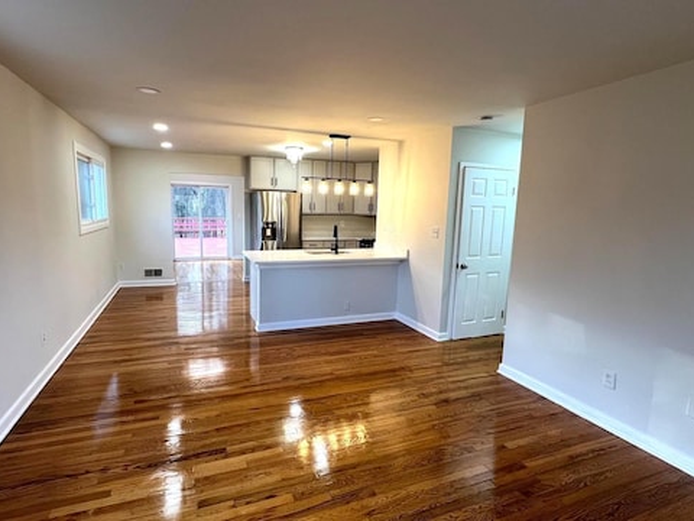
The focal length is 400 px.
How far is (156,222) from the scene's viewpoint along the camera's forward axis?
6.87m

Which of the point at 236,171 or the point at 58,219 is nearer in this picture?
the point at 58,219

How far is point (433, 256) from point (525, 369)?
1.60 metres

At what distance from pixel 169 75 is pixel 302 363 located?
264 centimetres

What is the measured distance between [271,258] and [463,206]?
2298 millimetres

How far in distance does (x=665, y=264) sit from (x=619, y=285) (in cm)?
32

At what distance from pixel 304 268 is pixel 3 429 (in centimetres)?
304

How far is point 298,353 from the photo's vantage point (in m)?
4.06

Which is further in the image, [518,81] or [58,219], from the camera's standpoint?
[58,219]

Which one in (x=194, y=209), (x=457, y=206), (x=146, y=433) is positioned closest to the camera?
(x=146, y=433)

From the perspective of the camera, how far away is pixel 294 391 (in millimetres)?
3245

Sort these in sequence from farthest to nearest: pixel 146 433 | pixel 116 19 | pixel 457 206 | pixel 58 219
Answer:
1. pixel 457 206
2. pixel 58 219
3. pixel 146 433
4. pixel 116 19

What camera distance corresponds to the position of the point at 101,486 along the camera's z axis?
2065mm

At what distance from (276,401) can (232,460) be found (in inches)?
29.4

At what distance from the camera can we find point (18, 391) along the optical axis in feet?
8.76

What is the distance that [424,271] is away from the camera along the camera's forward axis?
4867mm

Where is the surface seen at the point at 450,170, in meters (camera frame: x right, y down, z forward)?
(1.10, -0.97, 4.33)

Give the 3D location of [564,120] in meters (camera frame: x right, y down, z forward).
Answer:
(1.64, -1.05, 3.08)

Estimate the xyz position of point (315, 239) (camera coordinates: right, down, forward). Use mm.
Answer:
(-670, -441, 8395)

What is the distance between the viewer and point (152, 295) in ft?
20.3

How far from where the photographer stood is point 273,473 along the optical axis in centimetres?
225

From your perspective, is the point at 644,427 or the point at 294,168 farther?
the point at 294,168

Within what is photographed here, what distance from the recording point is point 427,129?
14.6 ft
